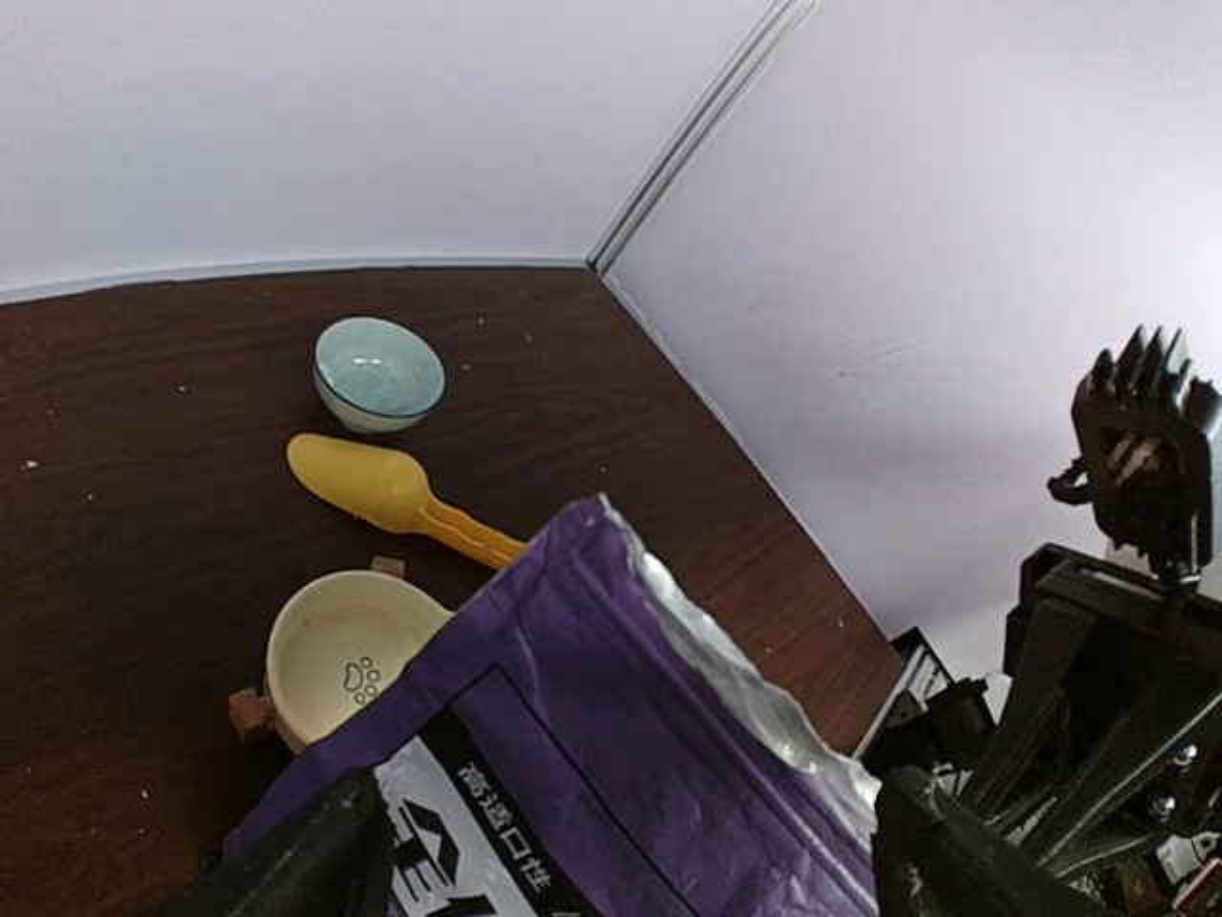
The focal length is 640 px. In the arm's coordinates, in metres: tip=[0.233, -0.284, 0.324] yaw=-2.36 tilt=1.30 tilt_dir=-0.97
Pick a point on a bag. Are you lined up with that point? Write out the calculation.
Bag: at (611, 747)
Where the gripper would land, going straight down: (510, 861)
Offset right in the picture ~ 0.006 m
Offset up in the picture ~ 0.019 m
Picture right, in the arm's axes = (cos(yaw), sin(yaw)) = (cos(-2.36), sin(-2.36)) = (-0.710, -0.704)
Picture up, in the arm's axes = (-sin(yaw), cos(yaw)) = (0.704, -0.710)
Move = offset right * picture right + offset up * picture up = 0.006 * (-0.710, -0.704) + 0.019 * (0.704, -0.710) = (0.009, -0.018) m
Target = tip + move = (0.233, -0.284) + (0.009, -0.018) = (0.242, -0.302) m
Distance to move = sqrt(0.009**2 + (-0.018)**2) = 0.02012 m
Lined up (within 0.02 m)? 0.02012 >= 0.02, so no
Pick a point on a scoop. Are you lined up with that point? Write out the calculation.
Scoop: at (384, 488)
Where the gripper would land, going straight down: (510, 861)
Offset right in the picture ~ -0.044 m
Offset up in the picture ~ 0.286 m
Picture right, in the arm's axes = (cos(yaw), sin(yaw)) = (cos(-2.36), sin(-2.36)) = (-0.710, -0.704)
Picture up, in the arm's axes = (-sin(yaw), cos(yaw)) = (0.704, -0.710)
Move = offset right * picture right + offset up * picture up = -0.044 * (-0.710, -0.704) + 0.286 * (0.704, -0.710) = (0.233, -0.172) m
Target = tip + move = (0.233, -0.284) + (0.233, -0.172) = (0.466, -0.456) m
Distance to move = sqrt(0.233**2 + (-0.172)**2) = 0.290 m
Lined up (within 0.02 m)? 0.290 >= 0.02, so no
